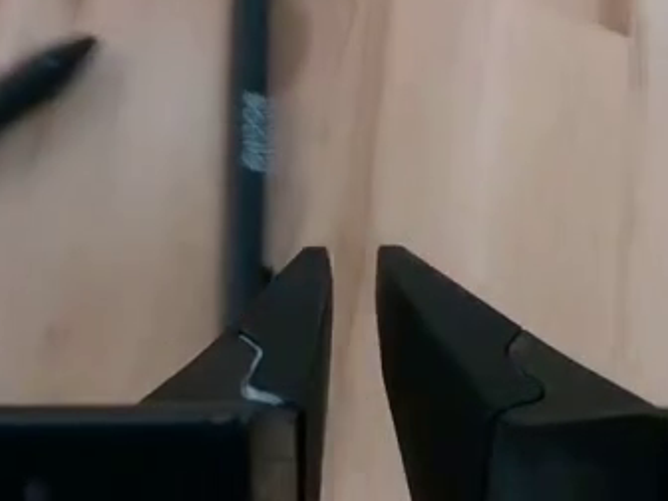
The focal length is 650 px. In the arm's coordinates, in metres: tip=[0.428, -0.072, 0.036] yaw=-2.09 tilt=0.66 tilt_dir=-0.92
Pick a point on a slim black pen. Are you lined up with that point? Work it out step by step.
Slim black pen: pixel (245, 104)
Where the gripper would land if lowered vertically: (292, 297)
Error right in the image ≈ -0.015 m
Error up in the image ≈ 0.044 m
Image right, in the arm's axes = (cos(yaw), sin(yaw)) = (cos(-2.09), sin(-2.09)) = (-0.496, -0.868)
Image up, in the arm's axes = (-sin(yaw), cos(yaw)) = (0.868, -0.496)
Move = error right · image right + error up · image up = -0.015 · (-0.496, -0.868) + 0.044 · (0.868, -0.496) = (0.046, -0.009) m
Goal = tip + move = (0.428, -0.072) + (0.046, -0.009) = (0.474, -0.081) m
Length of the move = √(0.046² + (-0.009)²) = 0.047 m
Lined up (within 0.02 m)? 0.047 ≥ 0.02, so no
